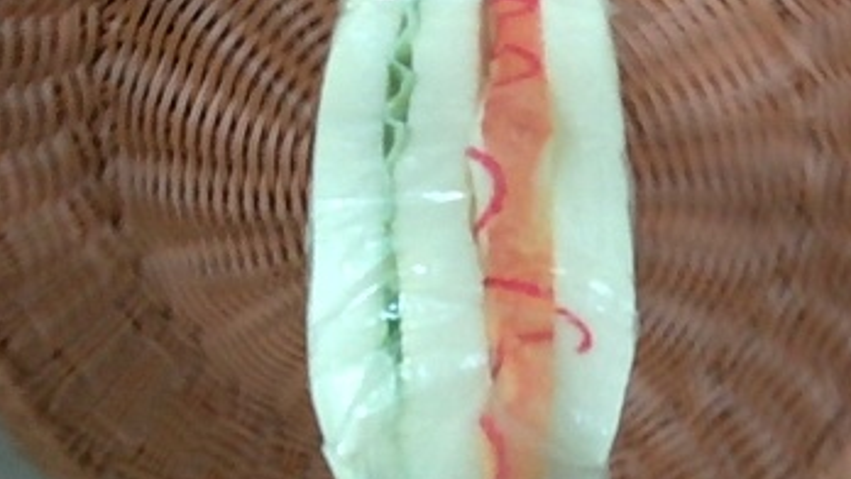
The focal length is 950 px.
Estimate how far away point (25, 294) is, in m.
0.280
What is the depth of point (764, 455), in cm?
28.7
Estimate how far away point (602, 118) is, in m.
0.141
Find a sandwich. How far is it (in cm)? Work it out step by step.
Pixel: (470, 301)
Endpoints: (309, 340), (637, 327)
Size in pixels = √((637 - 309)² + (340 - 327)²) = 328 px
True size ≈ 4.6 cm
Distance = focal length · true size / size in pixels = 950 · 4.6 / 328 = 13.3 cm
